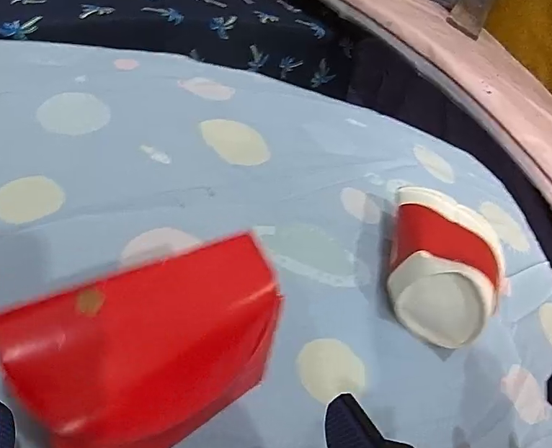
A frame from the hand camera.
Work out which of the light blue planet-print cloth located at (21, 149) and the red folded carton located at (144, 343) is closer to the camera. the red folded carton
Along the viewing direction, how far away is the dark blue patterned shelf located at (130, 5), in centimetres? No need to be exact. 49 centimetres
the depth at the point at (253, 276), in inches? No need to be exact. 6 inches
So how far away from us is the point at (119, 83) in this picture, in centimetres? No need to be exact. 29 centimetres
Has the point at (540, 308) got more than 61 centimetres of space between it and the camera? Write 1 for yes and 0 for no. 0
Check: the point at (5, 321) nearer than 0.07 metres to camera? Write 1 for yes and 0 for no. 0
